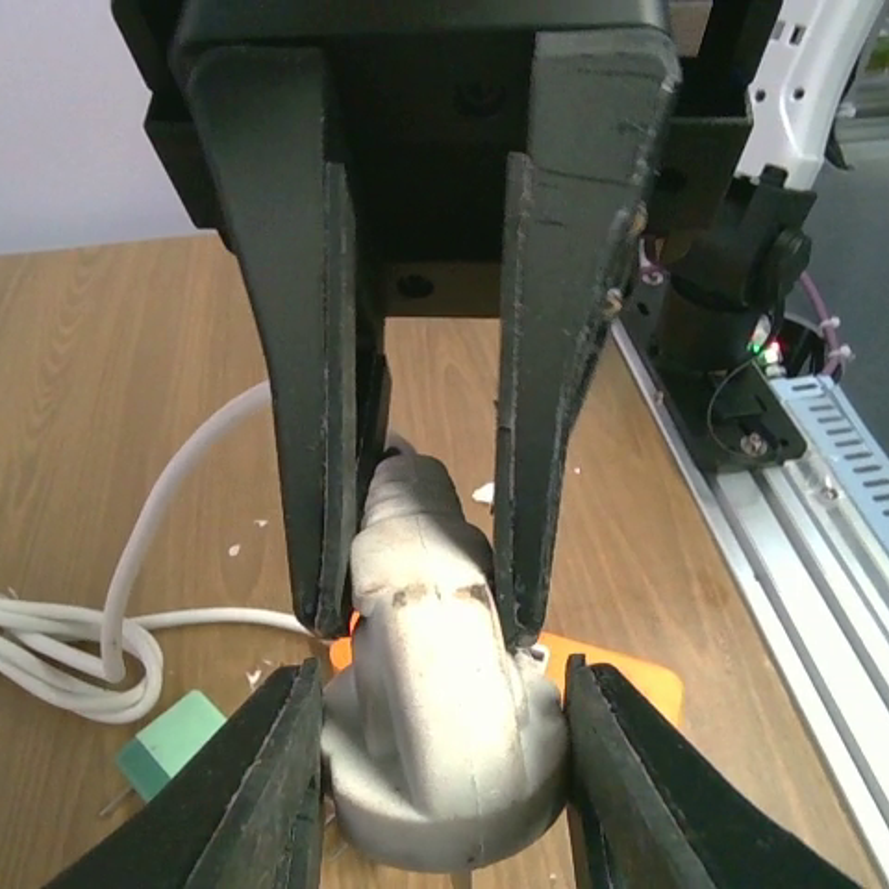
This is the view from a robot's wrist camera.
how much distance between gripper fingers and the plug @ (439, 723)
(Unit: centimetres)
1.5 cm.
